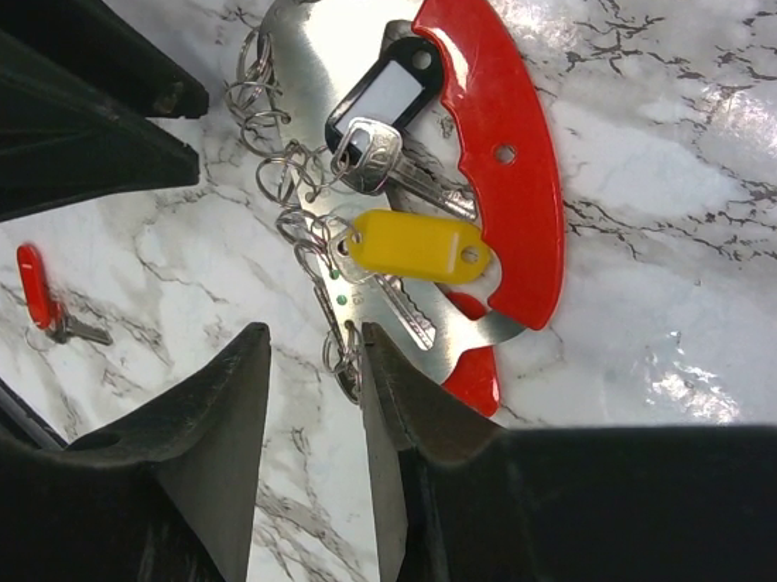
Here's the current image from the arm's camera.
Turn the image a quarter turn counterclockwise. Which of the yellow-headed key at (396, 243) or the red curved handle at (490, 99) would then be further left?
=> the red curved handle
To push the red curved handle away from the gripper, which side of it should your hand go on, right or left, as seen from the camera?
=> left
